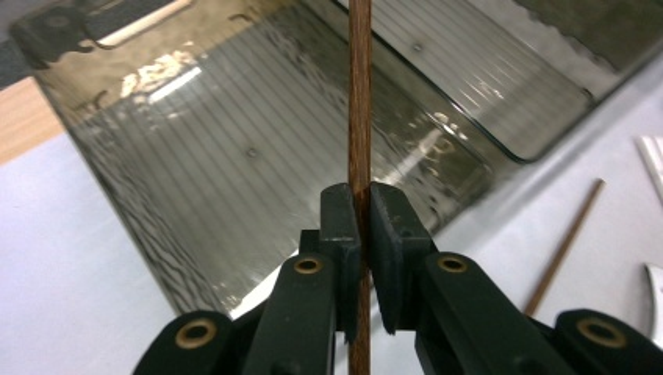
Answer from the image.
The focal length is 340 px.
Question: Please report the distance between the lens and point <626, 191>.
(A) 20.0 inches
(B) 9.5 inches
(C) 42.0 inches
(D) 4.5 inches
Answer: B

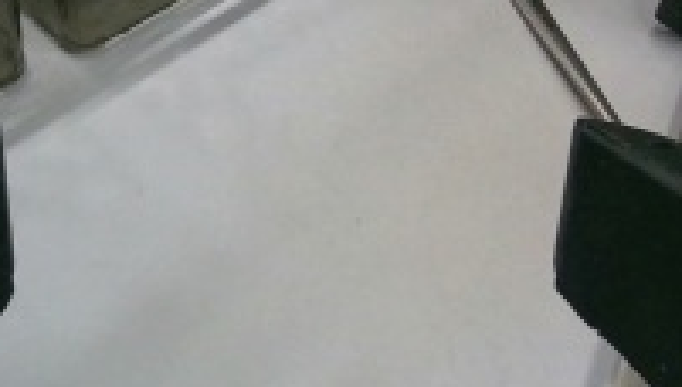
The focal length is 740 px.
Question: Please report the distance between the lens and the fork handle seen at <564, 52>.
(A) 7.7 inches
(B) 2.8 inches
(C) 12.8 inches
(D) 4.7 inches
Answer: C

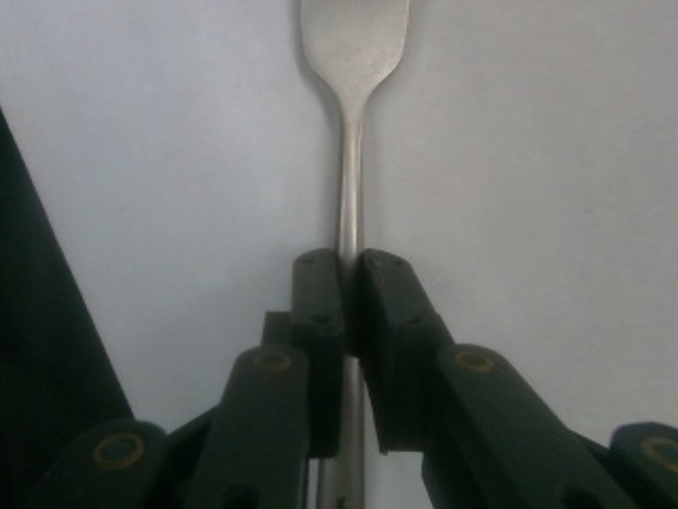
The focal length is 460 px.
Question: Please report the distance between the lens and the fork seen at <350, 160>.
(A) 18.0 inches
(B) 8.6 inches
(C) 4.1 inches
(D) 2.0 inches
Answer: C

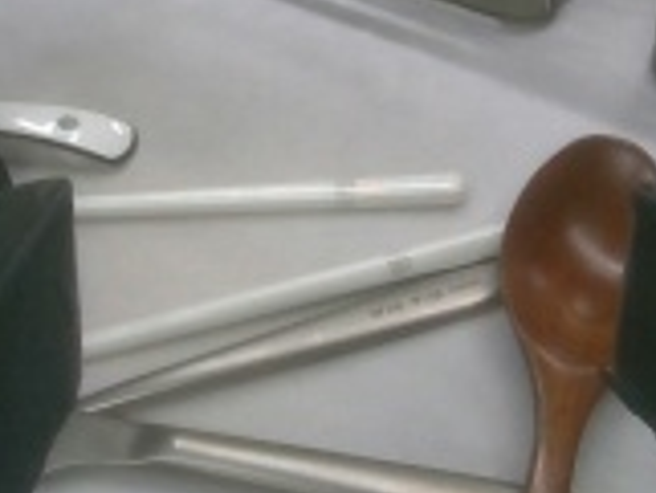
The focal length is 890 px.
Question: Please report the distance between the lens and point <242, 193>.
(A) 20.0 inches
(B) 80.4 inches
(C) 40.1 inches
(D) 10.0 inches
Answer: D

